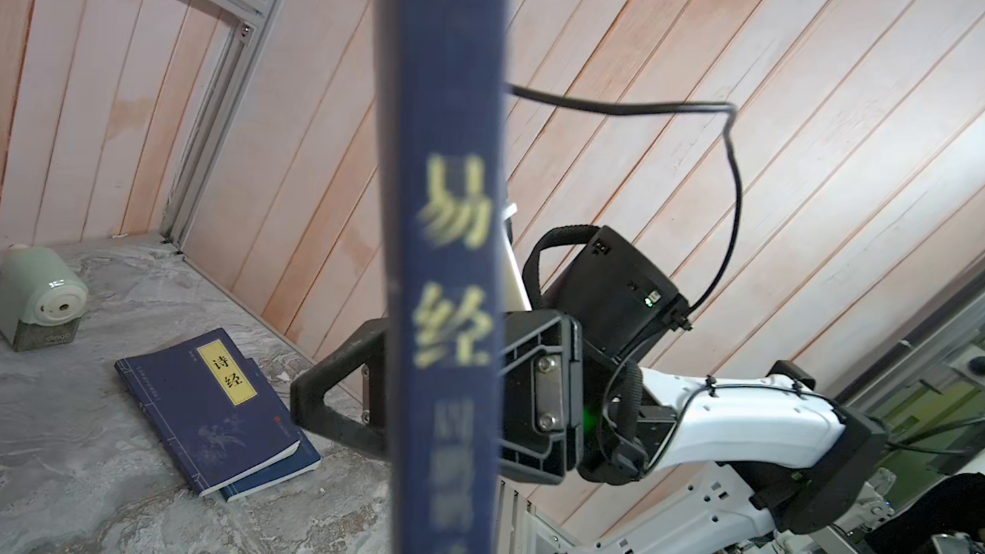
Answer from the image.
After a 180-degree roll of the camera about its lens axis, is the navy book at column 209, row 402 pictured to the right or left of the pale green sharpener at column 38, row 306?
left

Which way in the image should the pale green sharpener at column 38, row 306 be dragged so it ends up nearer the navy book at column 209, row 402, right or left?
right

